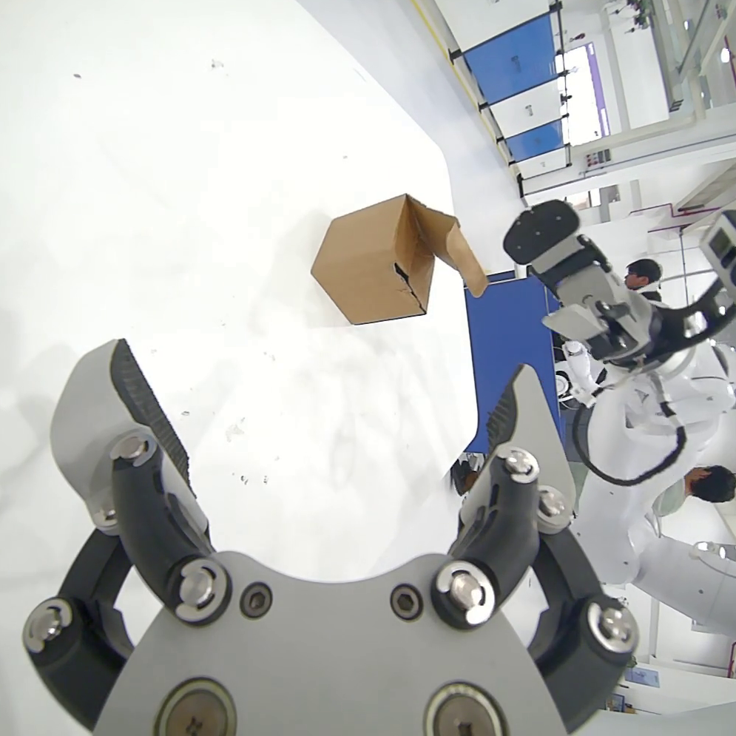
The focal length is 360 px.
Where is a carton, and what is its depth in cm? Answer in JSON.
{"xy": [371, 273], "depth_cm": 30.4}
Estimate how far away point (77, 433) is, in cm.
7.8
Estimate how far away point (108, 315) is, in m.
0.180
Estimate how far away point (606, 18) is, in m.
4.205
